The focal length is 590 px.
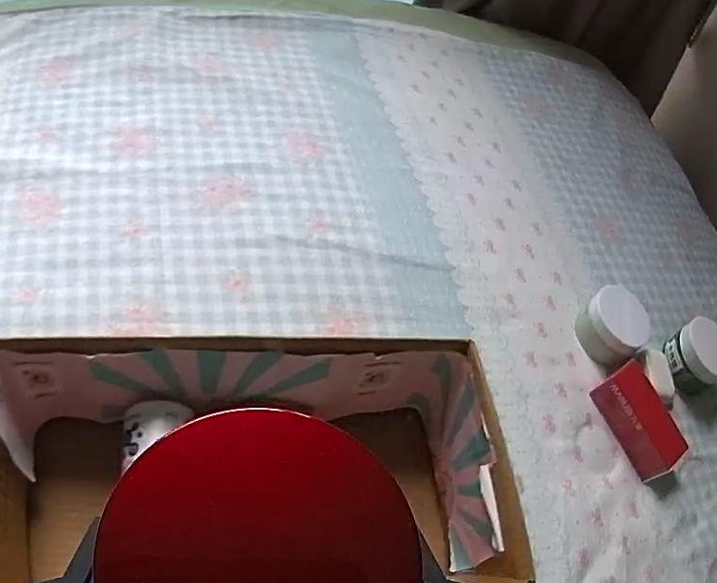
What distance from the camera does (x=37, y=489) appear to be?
0.337 meters

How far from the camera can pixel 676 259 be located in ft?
2.229

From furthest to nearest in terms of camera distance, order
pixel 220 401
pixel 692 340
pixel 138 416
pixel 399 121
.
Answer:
pixel 399 121
pixel 692 340
pixel 220 401
pixel 138 416

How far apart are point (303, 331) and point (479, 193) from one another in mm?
272

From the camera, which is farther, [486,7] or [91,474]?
[486,7]

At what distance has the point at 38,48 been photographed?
59.4 centimetres

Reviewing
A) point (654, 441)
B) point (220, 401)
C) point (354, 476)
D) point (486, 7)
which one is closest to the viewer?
point (354, 476)

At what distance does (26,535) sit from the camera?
309mm

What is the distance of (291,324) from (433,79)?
425 millimetres

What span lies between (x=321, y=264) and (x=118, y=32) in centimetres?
40.9

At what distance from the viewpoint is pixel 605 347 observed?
0.536 meters

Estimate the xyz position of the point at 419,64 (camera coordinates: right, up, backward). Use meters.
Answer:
(0.089, 0.303, -0.742)

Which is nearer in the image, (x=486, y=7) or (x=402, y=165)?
(x=402, y=165)

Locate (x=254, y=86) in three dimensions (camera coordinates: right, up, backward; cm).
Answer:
(-10.9, 23.5, -63.2)

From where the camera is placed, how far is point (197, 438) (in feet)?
0.281

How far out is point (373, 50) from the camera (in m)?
0.733

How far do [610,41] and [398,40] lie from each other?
523mm

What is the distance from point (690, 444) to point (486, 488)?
32.8 centimetres

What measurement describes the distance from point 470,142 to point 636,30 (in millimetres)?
603

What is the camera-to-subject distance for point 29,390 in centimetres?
33.6

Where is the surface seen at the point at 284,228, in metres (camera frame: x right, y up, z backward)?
(-0.066, 0.058, -0.526)

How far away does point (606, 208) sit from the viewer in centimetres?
68.9

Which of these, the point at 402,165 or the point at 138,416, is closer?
the point at 138,416
